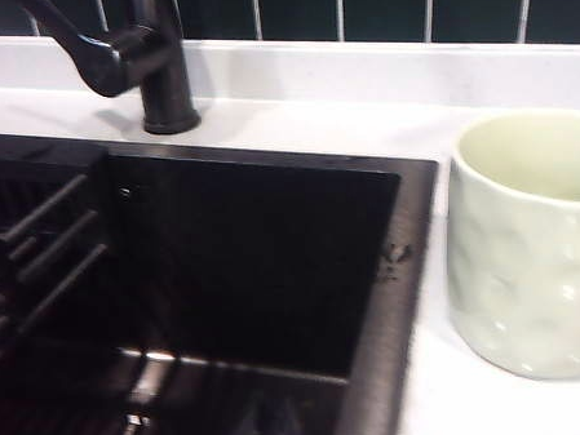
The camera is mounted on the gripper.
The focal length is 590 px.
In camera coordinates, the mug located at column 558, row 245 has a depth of 20.8 cm.
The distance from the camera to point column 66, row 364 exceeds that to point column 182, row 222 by 9.3 cm.
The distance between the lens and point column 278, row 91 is 55.1 cm.
